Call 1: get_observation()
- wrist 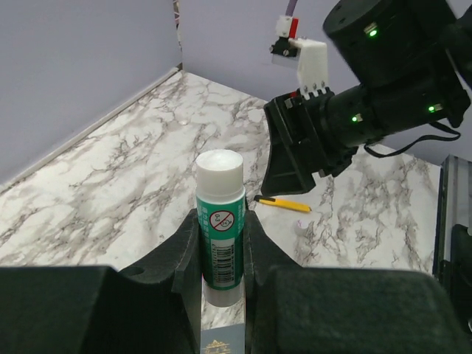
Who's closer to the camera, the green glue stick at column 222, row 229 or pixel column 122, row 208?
The green glue stick at column 222, row 229
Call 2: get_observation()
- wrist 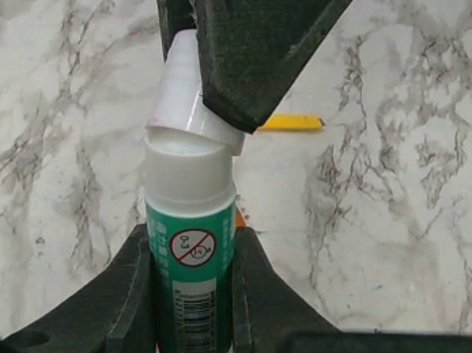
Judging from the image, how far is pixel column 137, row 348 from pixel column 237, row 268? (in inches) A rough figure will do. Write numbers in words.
Two inches
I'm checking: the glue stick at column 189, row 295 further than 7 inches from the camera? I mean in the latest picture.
No
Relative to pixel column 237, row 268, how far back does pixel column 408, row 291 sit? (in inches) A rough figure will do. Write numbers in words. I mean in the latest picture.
Twelve inches
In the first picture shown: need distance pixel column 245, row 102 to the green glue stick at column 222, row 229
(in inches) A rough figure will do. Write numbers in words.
Twenty-seven inches
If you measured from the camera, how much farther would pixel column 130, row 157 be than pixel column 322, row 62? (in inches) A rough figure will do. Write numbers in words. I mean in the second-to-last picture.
Eleven inches
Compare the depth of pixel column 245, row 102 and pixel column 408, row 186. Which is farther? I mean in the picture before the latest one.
Pixel column 245, row 102
